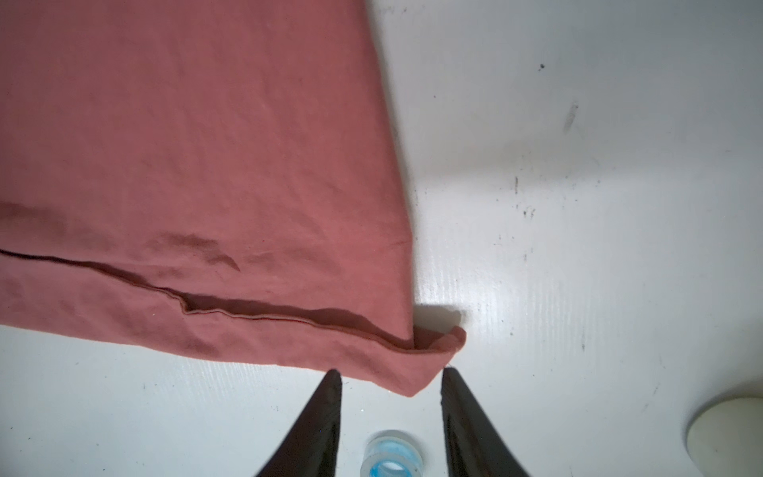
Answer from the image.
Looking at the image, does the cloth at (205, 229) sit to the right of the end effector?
no
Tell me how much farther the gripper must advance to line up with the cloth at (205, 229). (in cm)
11.4cm
